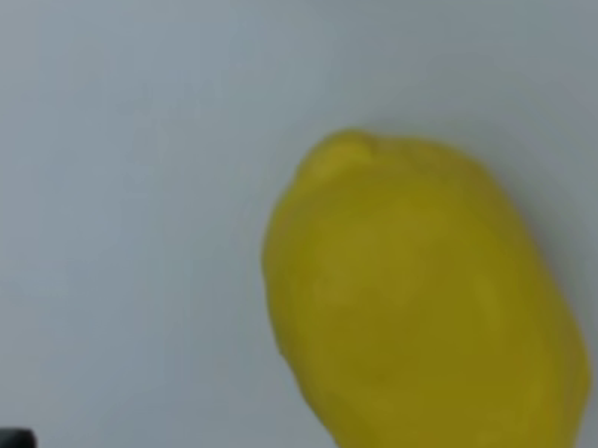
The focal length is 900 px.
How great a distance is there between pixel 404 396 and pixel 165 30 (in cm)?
10.4

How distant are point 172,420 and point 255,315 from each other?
0.129ft

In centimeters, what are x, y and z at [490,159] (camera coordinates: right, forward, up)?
(4.8, 22.5, 1.6)

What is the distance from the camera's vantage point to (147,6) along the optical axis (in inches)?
8.60

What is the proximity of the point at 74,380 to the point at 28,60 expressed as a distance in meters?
0.086

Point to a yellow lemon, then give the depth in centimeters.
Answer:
[428,325], 18.0 centimeters

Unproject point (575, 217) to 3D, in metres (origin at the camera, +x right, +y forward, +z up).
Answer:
(0.070, 0.229, 0.002)

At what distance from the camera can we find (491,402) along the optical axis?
7.28 inches

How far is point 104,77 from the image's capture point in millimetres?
224

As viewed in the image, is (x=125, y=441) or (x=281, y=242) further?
(x=125, y=441)

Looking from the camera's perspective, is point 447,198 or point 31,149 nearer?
point 447,198

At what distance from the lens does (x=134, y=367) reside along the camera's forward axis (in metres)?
0.246

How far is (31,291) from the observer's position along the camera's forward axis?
24.2 cm

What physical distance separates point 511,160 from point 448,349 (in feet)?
0.211

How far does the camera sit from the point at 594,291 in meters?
0.234

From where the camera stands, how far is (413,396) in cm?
18.3

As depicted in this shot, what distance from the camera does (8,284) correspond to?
24.1 cm
